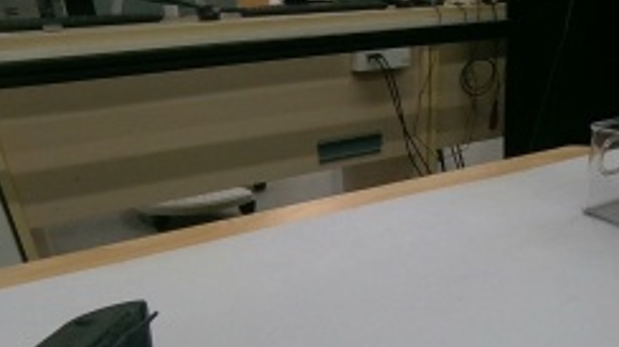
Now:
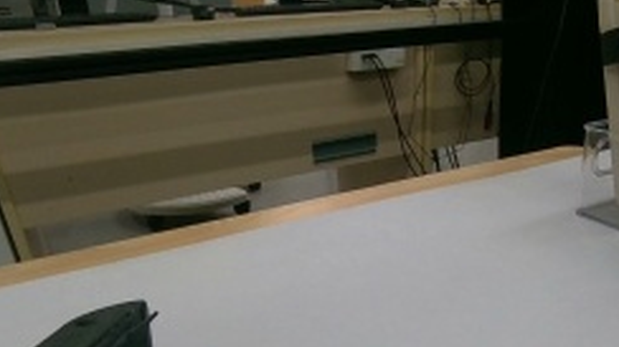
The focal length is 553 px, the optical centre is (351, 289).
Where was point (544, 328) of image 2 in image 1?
[550, 328]
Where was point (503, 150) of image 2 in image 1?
[508, 150]
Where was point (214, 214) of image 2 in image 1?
[220, 214]
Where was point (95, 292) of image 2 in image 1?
[100, 292]
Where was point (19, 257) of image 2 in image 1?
[26, 257]
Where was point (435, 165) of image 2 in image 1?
[440, 165]
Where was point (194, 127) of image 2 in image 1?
[199, 128]
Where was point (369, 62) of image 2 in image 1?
[374, 61]
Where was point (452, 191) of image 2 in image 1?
[458, 191]
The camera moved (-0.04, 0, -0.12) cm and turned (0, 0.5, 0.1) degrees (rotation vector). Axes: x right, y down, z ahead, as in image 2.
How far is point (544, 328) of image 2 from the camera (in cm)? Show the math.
In image 1: (550, 328)
Lens distortion: small
Corrected for the turn = (550, 328) rotated by (0, -0.5, -0.1) degrees = (545, 328)
Shift in x = 545 - 544 = 1 px, too small to triangulate
Estimated depth: about 31.2 cm
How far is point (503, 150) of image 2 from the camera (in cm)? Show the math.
In image 1: (508, 150)
Lens distortion: small
Corrected for the turn = (508, 150) rotated by (0, -0.5, -0.1) degrees = (503, 150)
Shift in x = 503 - 503 = 0 px, too small to triangulate
Estimated depth: about 158.8 cm
